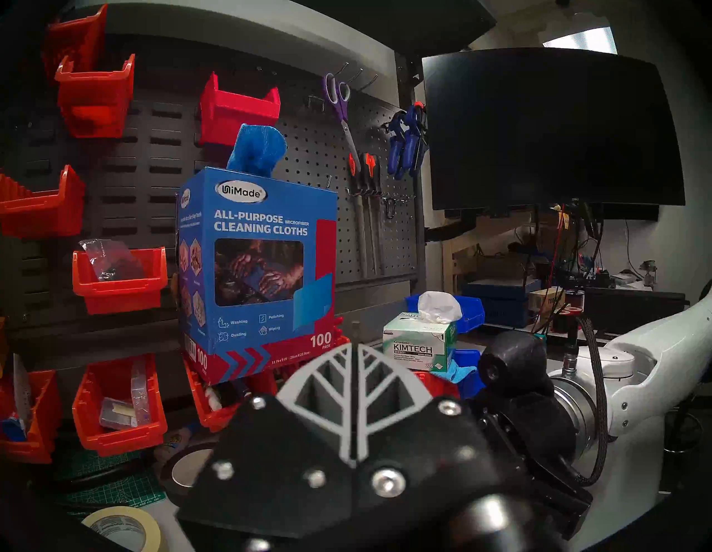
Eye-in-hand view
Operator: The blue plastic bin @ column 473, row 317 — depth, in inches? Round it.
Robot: 26 in
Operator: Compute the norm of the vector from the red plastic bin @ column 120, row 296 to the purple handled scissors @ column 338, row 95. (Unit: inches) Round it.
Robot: 21 in
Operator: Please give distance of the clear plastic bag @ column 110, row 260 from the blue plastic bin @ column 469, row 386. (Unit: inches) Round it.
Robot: 22 in
